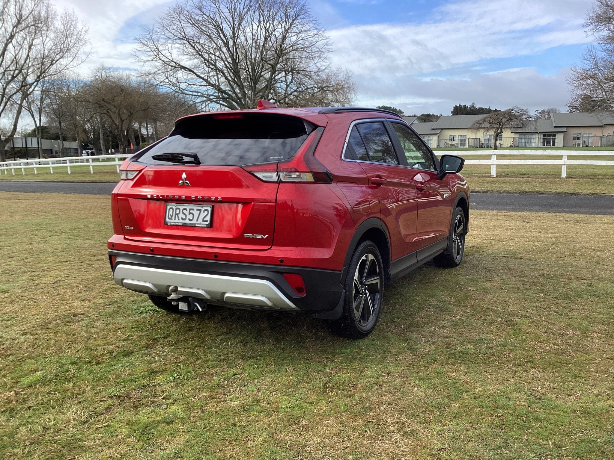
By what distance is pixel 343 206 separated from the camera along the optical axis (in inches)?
126

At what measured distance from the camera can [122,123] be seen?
5941cm

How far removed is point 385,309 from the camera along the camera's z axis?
171 inches

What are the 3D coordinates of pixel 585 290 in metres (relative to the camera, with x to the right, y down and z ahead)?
(2.81, 0.61, 4.83)

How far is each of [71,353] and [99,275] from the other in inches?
86.7

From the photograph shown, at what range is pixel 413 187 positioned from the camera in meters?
4.39

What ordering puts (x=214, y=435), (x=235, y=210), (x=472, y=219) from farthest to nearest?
(x=472, y=219) > (x=235, y=210) > (x=214, y=435)

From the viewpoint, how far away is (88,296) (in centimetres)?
466

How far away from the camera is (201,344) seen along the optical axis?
3.57 m

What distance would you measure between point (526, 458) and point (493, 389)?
0.66 meters

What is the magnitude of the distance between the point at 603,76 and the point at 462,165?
2640 centimetres

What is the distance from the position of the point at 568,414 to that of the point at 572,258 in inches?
164

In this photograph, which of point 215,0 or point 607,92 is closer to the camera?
point 607,92

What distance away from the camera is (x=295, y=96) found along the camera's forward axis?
119 ft

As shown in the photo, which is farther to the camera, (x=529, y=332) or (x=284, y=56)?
(x=284, y=56)

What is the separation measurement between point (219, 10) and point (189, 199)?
126 ft

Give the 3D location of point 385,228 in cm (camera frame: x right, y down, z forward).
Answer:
(62, -1, 380)

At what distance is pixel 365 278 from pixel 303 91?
33.9m

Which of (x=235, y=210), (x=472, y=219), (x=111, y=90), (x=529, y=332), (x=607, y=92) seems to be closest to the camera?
(x=235, y=210)

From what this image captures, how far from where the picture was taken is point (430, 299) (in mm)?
4648

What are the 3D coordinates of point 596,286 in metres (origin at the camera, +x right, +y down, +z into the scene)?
(3.01, 0.58, 4.98)

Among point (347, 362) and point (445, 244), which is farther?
point (445, 244)

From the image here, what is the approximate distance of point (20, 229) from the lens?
336 inches
